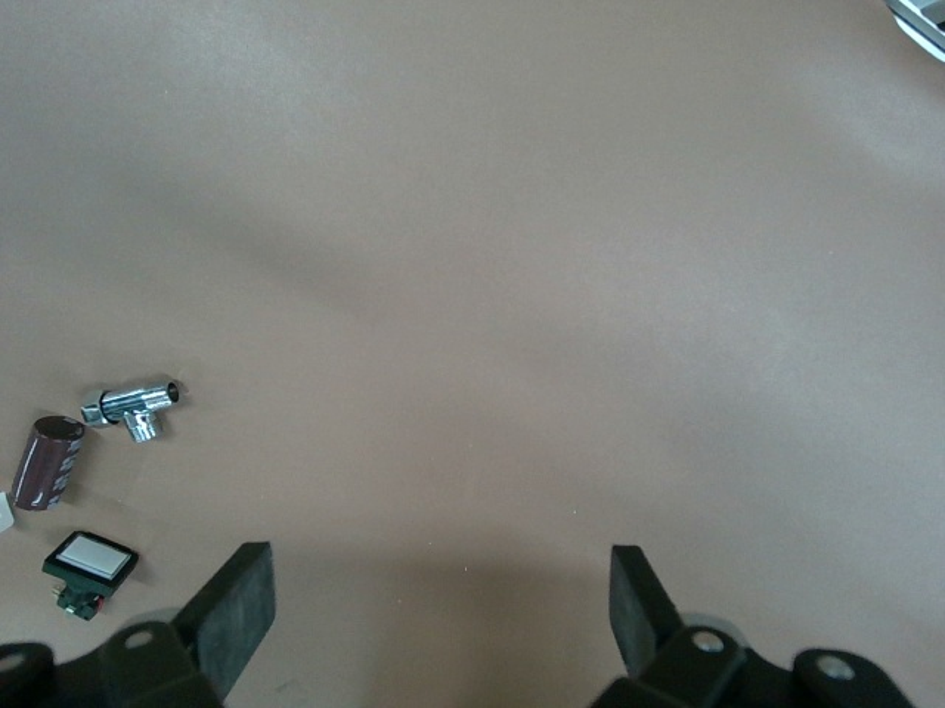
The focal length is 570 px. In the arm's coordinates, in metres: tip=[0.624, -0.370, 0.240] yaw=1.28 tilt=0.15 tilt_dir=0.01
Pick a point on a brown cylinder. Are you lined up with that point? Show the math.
Brown cylinder: pixel (53, 443)
Spot straight below the gripper: (446, 368)
Error right in the image ≈ -0.266 m
Error up in the image ≈ -0.040 m
Image right, in the arm's axes = (cos(yaw), sin(yaw)) = (cos(1.28), sin(1.28)) = (0.287, 0.958)
Image up, in the arm's axes = (-sin(yaw), cos(yaw)) = (-0.958, 0.287)
Move = error right × image right + error up × image up = -0.266 × (0.287, 0.958) + (-0.040) × (-0.958, 0.287) = (-0.038, -0.266) m
Goal = tip + move = (0.624, -0.370) + (-0.038, -0.266) = (0.586, -0.636) m
Length of the move = √((-0.038)² + (-0.266)²) = 0.269 m
Lined up (within 0.02 m)? 0.269 ≥ 0.02, so no
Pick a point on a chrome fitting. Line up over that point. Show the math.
Chrome fitting: pixel (133, 406)
Spot straight below the gripper: (446, 368)
Error right in the image ≈ -0.212 m
Error up in the image ≈ -0.017 m
Image right, in the arm's axes = (cos(yaw), sin(yaw)) = (cos(1.28), sin(1.28)) = (0.287, 0.958)
Image up, in the arm's axes = (-sin(yaw), cos(yaw)) = (-0.958, 0.287)
Move = error right × image right + error up × image up = -0.212 × (0.287, 0.958) + (-0.017) × (-0.958, 0.287) = (-0.045, -0.208) m
Goal = tip + move = (0.624, -0.370) + (-0.045, -0.208) = (0.579, -0.578) m
Length of the move = √((-0.045)² + (-0.208)²) = 0.213 m
Lined up before the move (within 0.02 m)? 0.213 ≥ 0.02, so no
